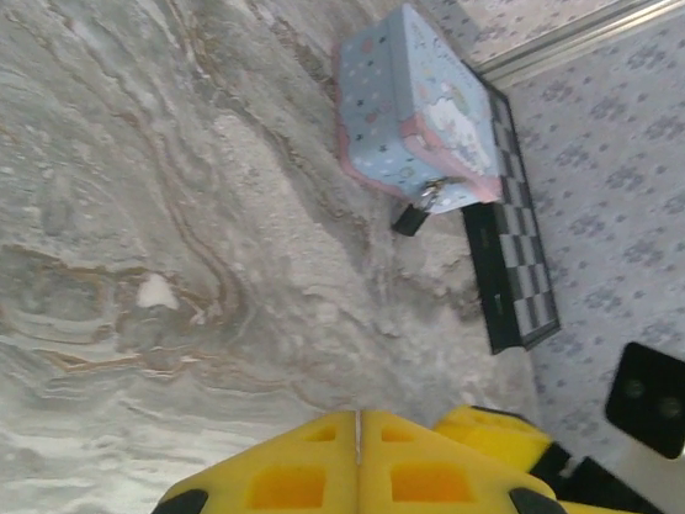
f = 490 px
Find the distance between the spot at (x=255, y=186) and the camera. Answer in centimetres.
31.3 cm
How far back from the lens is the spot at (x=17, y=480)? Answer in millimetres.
179 mm
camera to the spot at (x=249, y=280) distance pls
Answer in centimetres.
29.2 cm
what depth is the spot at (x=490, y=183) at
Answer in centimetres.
46.4 cm
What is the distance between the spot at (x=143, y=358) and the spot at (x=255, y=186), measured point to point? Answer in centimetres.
13.1 cm
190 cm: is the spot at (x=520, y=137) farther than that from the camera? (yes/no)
no
